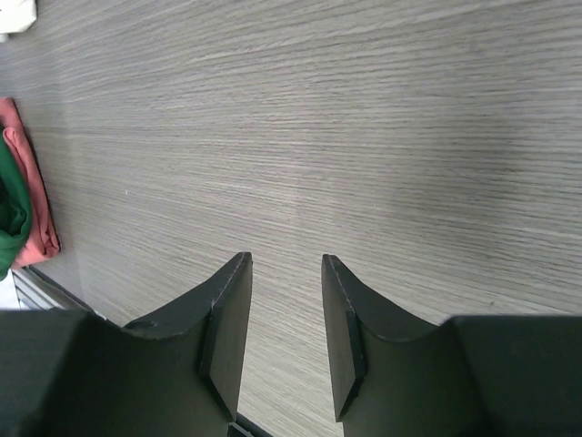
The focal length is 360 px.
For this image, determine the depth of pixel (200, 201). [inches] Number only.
10.6
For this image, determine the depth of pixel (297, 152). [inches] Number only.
8.0
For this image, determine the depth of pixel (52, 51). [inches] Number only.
14.5
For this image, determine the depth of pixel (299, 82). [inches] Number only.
7.6
